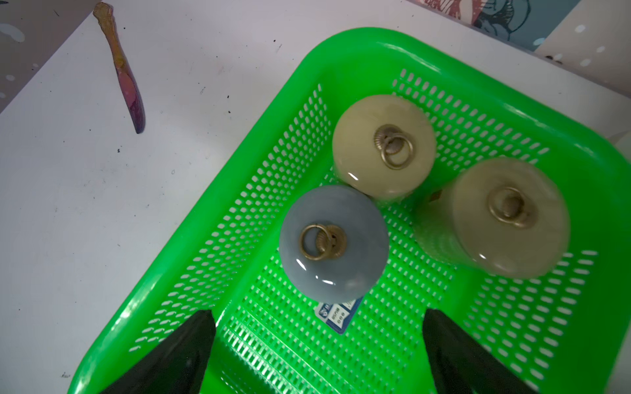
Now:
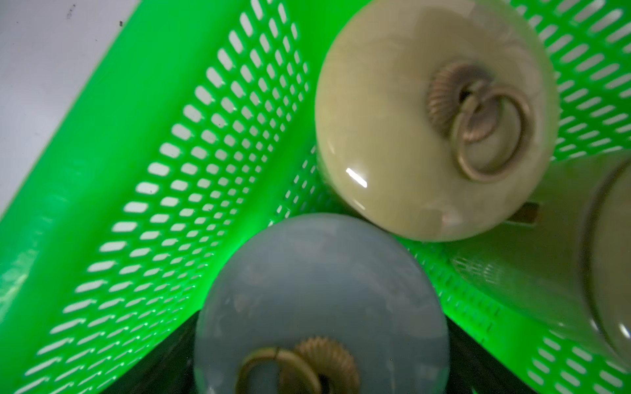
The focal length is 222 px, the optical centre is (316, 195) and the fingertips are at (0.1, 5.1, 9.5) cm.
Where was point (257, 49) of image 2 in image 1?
[308, 116]
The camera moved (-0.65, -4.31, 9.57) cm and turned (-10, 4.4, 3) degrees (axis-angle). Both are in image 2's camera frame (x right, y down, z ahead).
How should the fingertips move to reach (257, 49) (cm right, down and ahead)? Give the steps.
Match in image 1: (308, 116)
Lens distortion: small, but non-square pixels can throw off triangulation
Depth ≈ 9.3 cm
Right of the camera ≈ -2.5 cm
Down from the camera ≈ -5.7 cm
From the fingertips = (right, down, depth) - fingertips = (-2.5, -5.7, 9.3) - (0.1, 5.1, 9.5) = (-2.6, -10.8, -0.2) cm
Between the fingers? no
